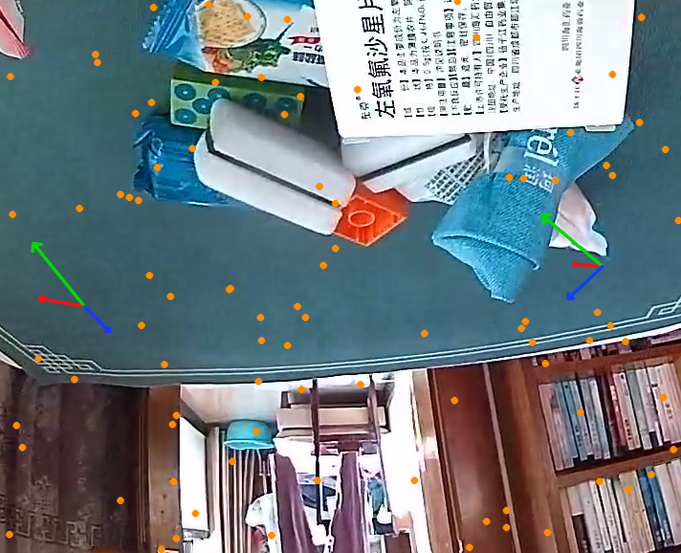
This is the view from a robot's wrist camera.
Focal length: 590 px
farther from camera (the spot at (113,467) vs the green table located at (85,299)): The spot at (113,467)
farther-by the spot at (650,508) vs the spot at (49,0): 95.5 cm
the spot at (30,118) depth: 27.9 cm
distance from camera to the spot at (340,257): 39.7 cm
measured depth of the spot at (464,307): 47.0 cm
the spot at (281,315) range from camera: 47.4 cm
